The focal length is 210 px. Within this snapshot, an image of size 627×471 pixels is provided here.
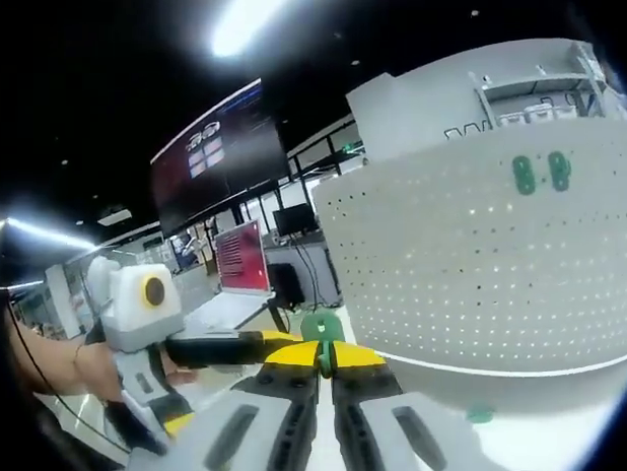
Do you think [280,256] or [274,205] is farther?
[274,205]

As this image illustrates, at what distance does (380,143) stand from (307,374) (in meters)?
2.95

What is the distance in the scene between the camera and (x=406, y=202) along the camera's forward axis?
0.27 m

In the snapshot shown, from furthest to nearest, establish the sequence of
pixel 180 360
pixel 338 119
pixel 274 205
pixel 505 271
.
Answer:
1. pixel 274 205
2. pixel 338 119
3. pixel 505 271
4. pixel 180 360

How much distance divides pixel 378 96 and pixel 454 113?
3.359 feet

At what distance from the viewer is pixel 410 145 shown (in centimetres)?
234.4

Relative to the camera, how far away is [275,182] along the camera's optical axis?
55.9cm

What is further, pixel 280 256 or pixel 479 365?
pixel 280 256

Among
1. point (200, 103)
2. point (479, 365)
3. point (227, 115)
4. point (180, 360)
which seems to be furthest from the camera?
point (200, 103)

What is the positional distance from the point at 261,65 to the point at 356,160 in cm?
251.6

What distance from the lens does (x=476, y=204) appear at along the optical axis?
201 mm

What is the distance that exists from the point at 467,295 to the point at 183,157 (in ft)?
2.86

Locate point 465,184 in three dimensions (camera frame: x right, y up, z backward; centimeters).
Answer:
(18.0, 6.3, -20.5)

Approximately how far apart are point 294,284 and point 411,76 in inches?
125.30

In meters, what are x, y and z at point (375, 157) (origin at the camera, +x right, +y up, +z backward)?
(0.832, 1.053, -2.683)

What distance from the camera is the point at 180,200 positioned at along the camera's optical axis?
0.67 meters

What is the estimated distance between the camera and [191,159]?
24.62 inches

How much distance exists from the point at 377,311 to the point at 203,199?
0.61m

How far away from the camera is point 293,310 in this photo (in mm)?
2629

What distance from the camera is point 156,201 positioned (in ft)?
2.32

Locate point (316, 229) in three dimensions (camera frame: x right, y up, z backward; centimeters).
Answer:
(3.9, 8.3, -321.8)

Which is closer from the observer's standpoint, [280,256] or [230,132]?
[230,132]

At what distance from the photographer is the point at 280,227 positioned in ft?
10.28
